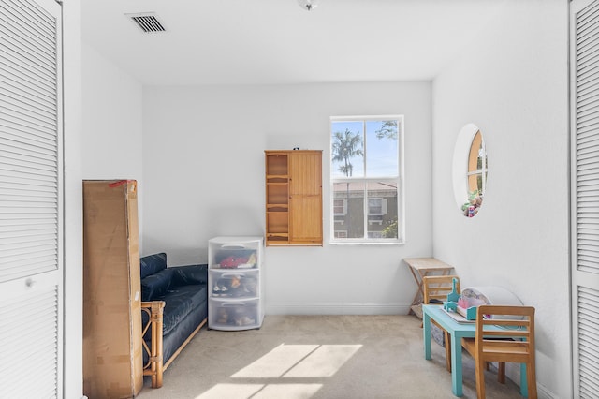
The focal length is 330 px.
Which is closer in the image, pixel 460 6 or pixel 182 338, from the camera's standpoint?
pixel 460 6

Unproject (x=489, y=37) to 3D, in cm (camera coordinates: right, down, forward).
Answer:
(171, -145, 294)

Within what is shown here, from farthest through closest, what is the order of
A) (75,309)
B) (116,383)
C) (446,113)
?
(446,113) → (116,383) → (75,309)

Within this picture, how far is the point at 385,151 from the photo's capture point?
445 cm

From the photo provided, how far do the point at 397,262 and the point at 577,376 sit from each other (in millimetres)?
2337

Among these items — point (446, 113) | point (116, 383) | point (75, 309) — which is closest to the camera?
point (75, 309)

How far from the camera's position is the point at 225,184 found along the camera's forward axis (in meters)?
4.39

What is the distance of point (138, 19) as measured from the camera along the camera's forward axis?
279 cm

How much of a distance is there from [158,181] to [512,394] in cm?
436

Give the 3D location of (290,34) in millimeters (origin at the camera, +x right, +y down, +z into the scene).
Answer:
(-83, -1547, 3059)

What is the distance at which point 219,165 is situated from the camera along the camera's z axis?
14.4ft

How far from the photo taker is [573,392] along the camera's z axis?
6.70ft

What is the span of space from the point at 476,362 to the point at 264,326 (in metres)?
2.37

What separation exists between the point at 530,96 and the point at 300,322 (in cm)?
325

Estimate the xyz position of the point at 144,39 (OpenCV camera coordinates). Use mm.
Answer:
(-1495, -1541, 3152)

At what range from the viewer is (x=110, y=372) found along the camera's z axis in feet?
7.87

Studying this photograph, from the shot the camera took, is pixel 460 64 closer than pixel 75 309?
No

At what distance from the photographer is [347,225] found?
4461 mm

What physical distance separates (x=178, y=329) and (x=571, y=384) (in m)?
3.01

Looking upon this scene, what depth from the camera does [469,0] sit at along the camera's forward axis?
8.56ft

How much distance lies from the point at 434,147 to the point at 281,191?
2.08 meters

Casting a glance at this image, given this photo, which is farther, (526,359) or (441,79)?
(441,79)

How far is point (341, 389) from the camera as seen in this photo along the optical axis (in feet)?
8.37
